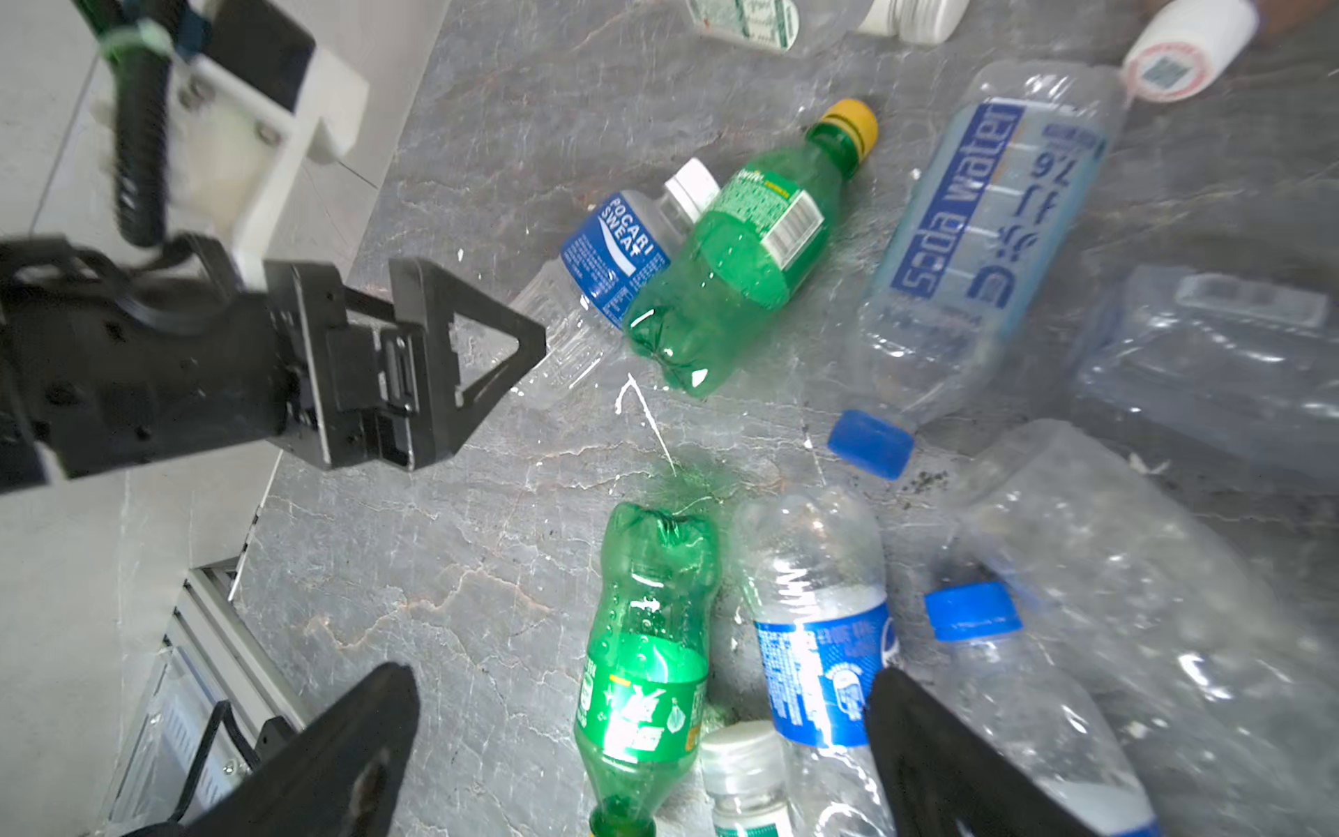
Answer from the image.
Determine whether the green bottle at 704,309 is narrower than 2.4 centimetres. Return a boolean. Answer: False
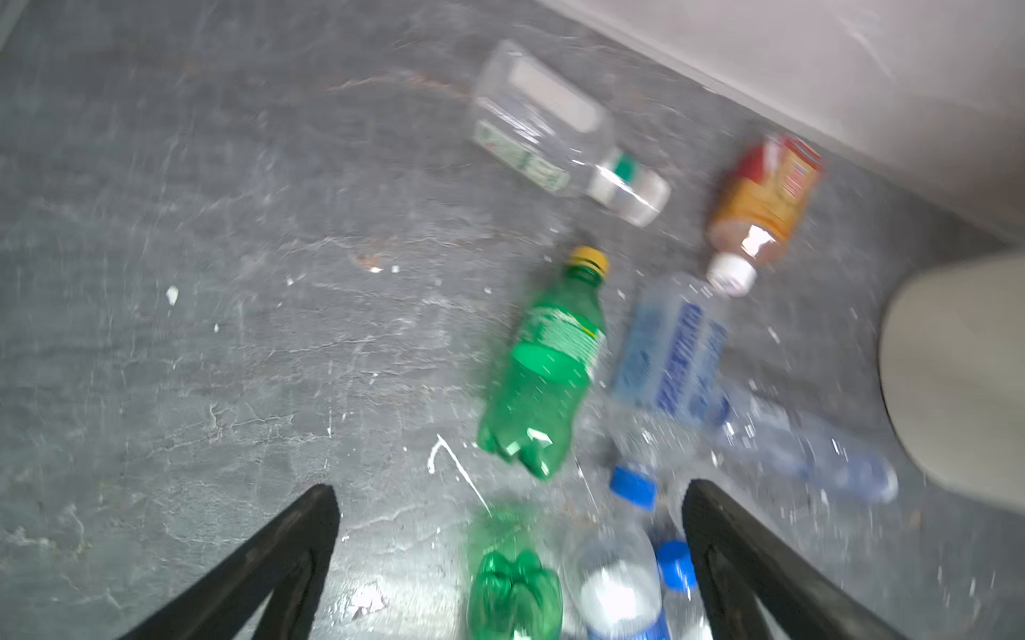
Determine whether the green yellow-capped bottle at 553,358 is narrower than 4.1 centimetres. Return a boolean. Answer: False
